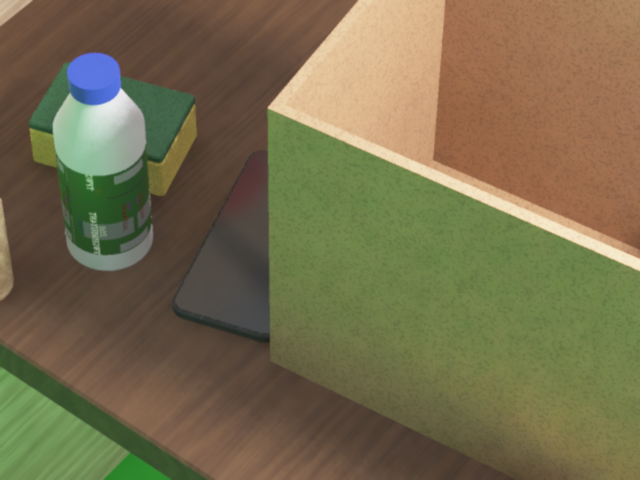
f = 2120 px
**Question:** Range to the bottle near <102, 167> in centimeters? Just the number.
**Answer:** 125

**Question:** Camera-to-pixel <190, 94> range in centimeters? Just the number.
**Answer:** 137

**Question:** Say the depth of pixel <414, 56>. I need it in centimeters. Just the number.
**Answer:** 127

**Question:** what depth is pixel <635, 111> at
I need it in centimeters. Just the number.
**Answer:** 126

**Question:** what is distance of pixel <297, 289> to the camera
I need it in centimeters. Just the number.
**Answer:** 122

